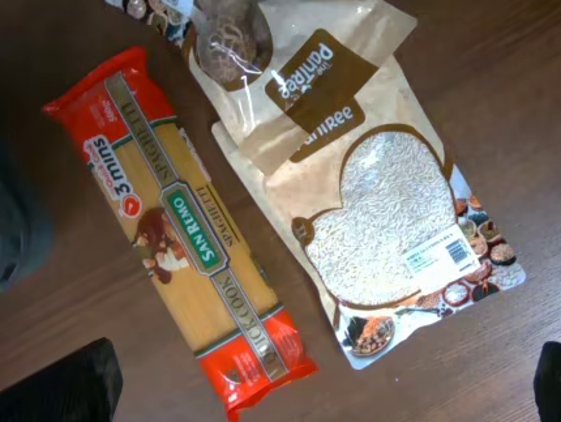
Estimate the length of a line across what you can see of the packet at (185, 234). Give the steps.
True size ≈ 30.0 cm
Endpoints: (89, 74), (277, 387)
Size in the image = √((277 - 89)² + (387 - 74)²) = 365 px
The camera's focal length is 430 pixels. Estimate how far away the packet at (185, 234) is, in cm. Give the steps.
Distance from the camera = focal length · true size / size in the image = 430 · 30.0 / 365 = 35.3 cm
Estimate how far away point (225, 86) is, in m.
0.324
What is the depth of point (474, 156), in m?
0.341
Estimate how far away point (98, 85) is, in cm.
34.6
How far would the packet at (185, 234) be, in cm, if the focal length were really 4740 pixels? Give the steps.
Distance from the camera = focal length · true size / size in the image = 4740 · 30.0 / 365 = 389.6 cm
